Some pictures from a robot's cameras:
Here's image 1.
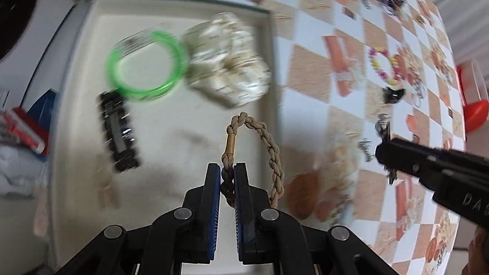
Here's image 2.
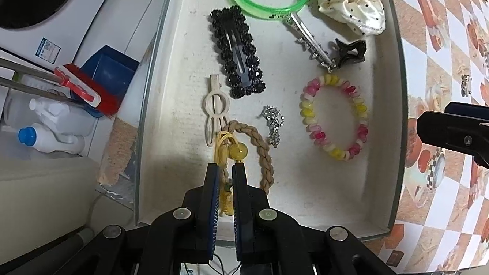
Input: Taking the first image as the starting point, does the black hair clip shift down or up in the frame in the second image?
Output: Up
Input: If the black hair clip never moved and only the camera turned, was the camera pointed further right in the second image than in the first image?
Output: No
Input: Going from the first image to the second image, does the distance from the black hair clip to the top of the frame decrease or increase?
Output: Decrease
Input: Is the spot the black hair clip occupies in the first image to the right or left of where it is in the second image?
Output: Left
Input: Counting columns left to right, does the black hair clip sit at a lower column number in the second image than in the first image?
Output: No
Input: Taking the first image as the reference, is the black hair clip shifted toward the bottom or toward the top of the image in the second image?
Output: Toward the top
